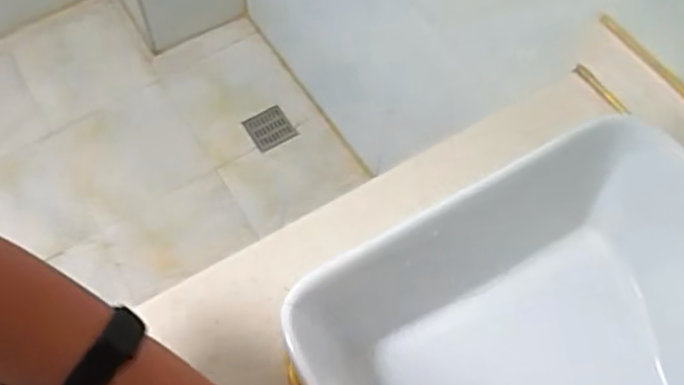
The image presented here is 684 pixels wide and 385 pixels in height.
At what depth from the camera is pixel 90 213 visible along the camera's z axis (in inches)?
59.82

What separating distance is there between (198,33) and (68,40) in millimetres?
340

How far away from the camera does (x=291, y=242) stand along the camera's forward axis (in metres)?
0.661

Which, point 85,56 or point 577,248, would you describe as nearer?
point 577,248

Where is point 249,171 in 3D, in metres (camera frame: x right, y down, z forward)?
(-0.222, -0.049, 1.555)

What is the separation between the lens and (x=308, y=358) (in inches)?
20.94

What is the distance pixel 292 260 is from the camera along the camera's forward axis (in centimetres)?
65.3

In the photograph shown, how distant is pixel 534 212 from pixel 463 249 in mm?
67

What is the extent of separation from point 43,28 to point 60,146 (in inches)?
13.05

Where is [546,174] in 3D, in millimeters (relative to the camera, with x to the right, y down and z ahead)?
(164, -15, 573)

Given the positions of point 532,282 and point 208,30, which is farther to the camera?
point 208,30

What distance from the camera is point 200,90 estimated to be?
165.8 cm

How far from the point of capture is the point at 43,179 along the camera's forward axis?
1540 mm

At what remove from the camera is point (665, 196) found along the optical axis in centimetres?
57.6

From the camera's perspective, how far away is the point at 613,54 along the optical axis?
30.30 inches

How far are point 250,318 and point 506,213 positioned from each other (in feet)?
0.821

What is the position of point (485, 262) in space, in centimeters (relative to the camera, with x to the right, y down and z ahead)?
(12.1, 6.1, 60.1)

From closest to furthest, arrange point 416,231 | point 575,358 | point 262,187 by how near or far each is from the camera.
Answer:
point 416,231
point 575,358
point 262,187

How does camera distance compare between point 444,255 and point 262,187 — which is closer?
point 444,255

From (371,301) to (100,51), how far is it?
1392mm

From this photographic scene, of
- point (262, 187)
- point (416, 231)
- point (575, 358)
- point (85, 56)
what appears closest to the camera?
point (416, 231)

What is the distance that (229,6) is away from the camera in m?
1.673

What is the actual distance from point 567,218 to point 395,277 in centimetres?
16.2
